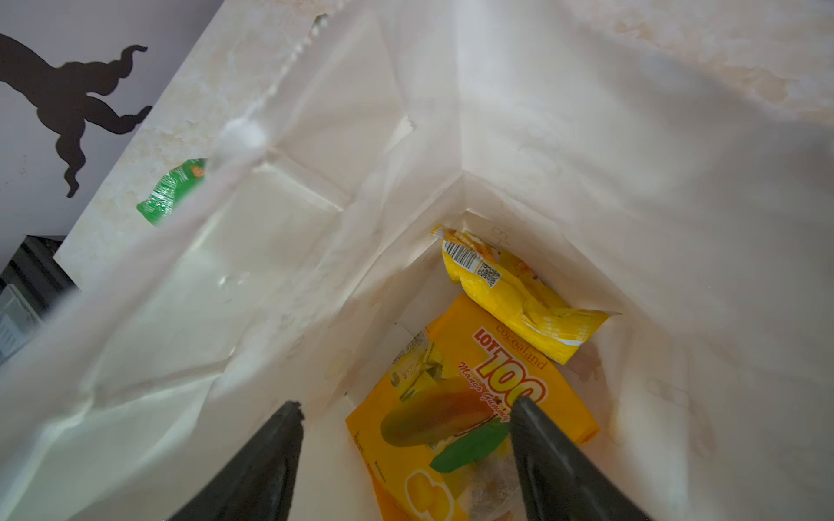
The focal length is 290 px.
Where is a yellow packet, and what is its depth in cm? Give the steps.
Location: (519, 293)
Edge pixels: (497, 319), (528, 266)
Apparent span = sqrt((528 - 497)^2 + (319 - 266)^2) = 61 px
Real span: about 4.3 cm
Distance = focal length * real span / apparent span = 290 * 4.3 / 61 = 20.4 cm
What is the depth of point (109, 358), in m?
0.07
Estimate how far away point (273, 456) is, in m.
0.07
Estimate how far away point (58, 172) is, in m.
0.45
